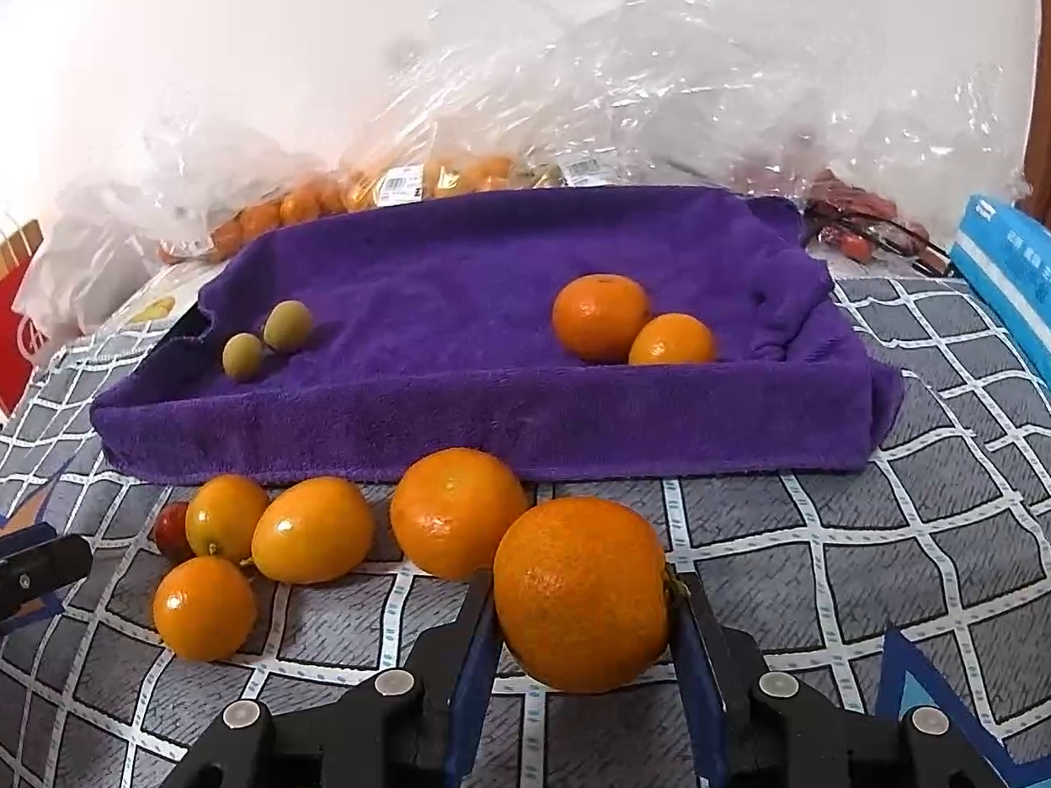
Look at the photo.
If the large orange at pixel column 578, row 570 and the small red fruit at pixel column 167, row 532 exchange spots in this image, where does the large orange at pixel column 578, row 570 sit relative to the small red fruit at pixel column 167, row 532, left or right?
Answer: left
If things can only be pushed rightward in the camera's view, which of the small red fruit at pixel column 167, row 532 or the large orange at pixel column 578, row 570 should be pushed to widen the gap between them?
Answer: the large orange
